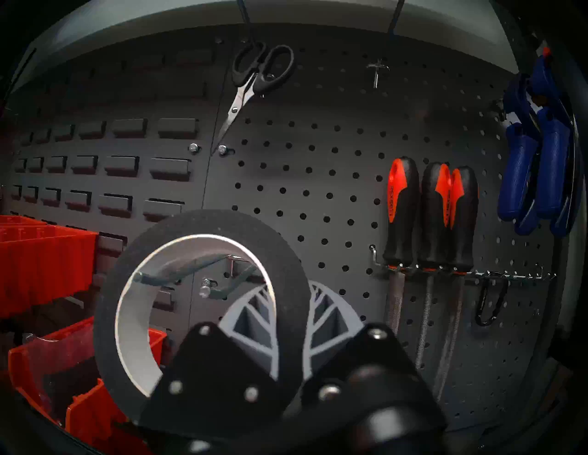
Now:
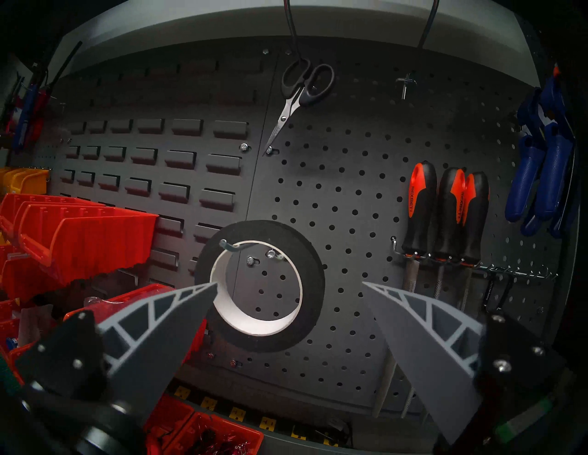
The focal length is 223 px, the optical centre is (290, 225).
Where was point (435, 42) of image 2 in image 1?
[408, 27]
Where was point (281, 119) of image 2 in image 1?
[232, 111]
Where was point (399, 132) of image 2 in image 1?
[372, 125]
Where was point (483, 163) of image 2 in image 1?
[467, 157]
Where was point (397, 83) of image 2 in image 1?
[368, 70]
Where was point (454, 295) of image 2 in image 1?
[444, 307]
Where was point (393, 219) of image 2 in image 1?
[371, 224]
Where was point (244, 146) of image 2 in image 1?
[193, 146]
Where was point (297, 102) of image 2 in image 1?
[250, 90]
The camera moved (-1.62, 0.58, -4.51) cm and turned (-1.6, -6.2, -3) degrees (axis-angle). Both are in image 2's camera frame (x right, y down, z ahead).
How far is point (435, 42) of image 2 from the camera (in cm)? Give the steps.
Match in image 1: (408, 27)
Lens distortion: too large to triangulate
Depth by eye ≈ 24.6 cm
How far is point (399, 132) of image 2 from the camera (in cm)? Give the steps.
Match in image 1: (372, 125)
Lens distortion: too large to triangulate
Depth by eye ≈ 26.9 cm
